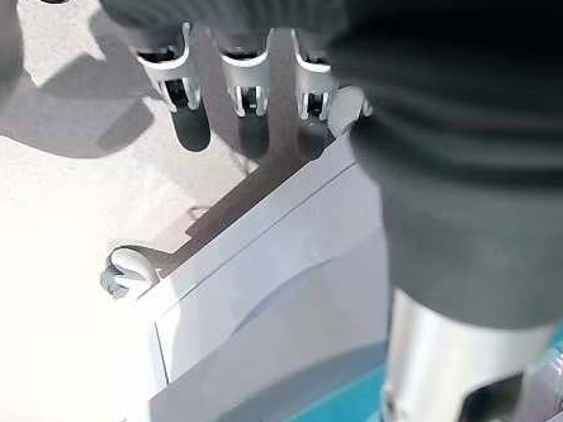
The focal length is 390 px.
[request] Distance of point (206,41) from the lens? A rough figure will do.
[reply] Roughly 28 inches.
[request] For this image, determine the depth of point (277,46). A rough figure will do.
[reply] About 30 inches from the camera.
[request] Where along the depth axis is point (27,31), counting from the camera? A rough figure will do.
[reply] 25 inches or so.
[request] Depth estimate for point (66,184), please. A rough figure will do.
[reply] I'd say 30 inches.
